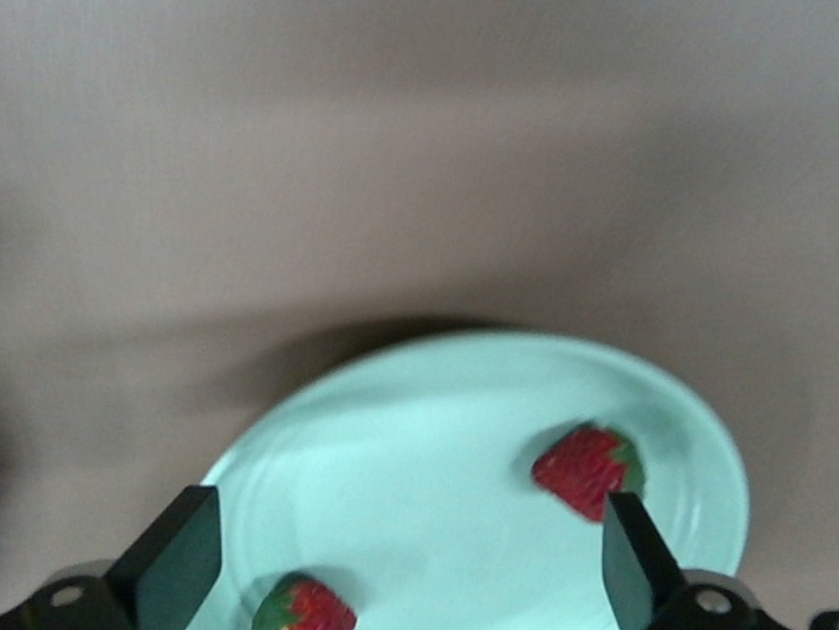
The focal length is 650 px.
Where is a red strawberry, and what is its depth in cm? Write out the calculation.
Location: (593, 461)
Endpoints: (558, 496), (629, 443)
Size in pixels = √((629 − 558)² + (496 − 443)²) = 89 px
Physical size ≈ 3.0 cm
Depth = focal length × physical size / size in pixels = 650 × 3.0 / 89 = 21.9 cm
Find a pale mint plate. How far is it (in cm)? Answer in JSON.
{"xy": [380, 484], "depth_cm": 22.8}
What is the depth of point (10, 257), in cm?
18.0
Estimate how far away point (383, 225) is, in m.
0.192
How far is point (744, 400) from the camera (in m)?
0.242
